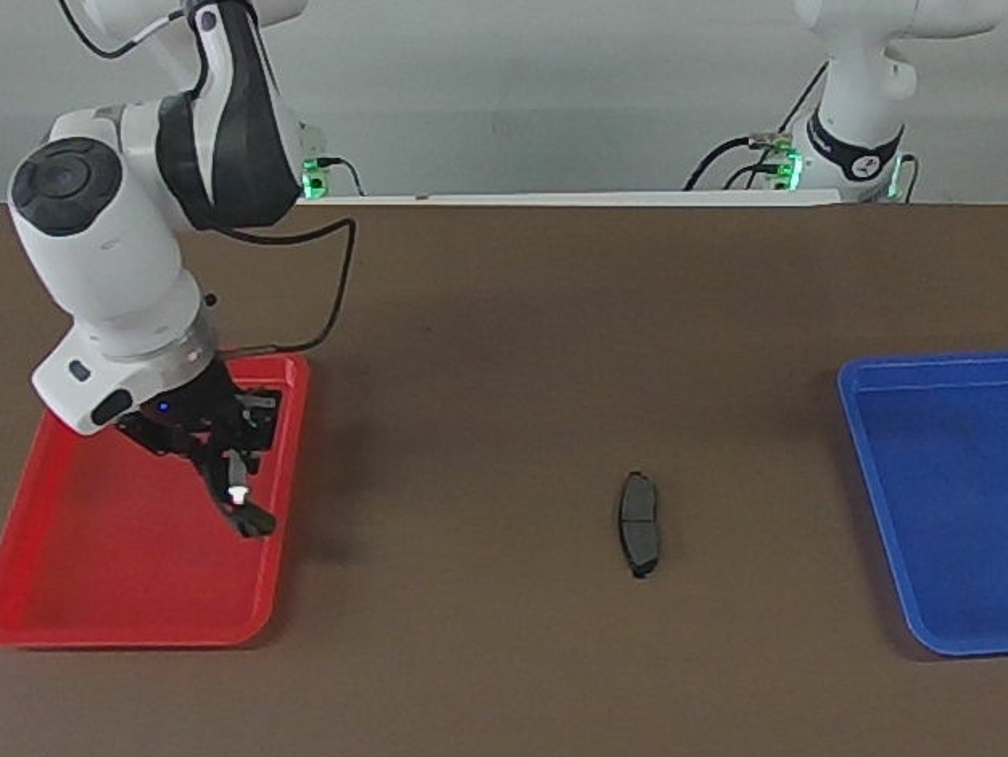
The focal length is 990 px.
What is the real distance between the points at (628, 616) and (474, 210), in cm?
56.4
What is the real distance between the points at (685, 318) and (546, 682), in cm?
45.6
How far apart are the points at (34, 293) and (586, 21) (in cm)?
105.3
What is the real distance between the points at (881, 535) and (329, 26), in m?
1.312
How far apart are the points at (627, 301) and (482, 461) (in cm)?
27.2
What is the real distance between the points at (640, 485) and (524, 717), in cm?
25.7
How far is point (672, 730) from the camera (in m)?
0.869
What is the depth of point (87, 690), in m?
0.878
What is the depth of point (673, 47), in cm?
180.9
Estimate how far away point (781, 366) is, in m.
1.104
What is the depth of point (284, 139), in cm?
70.2
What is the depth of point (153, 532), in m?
0.969
